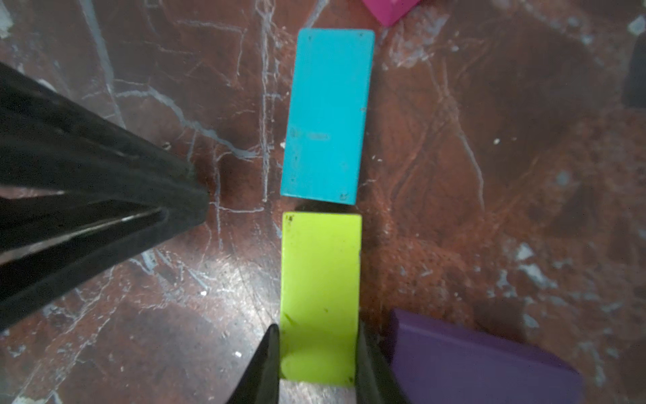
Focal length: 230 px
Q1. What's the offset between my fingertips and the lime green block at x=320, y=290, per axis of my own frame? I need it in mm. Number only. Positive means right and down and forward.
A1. 1, -23, -1

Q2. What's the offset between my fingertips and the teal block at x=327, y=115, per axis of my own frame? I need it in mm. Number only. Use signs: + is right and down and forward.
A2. 4, -77, 27

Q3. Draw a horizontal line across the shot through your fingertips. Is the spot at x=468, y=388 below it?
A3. yes

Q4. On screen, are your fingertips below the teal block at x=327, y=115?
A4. yes

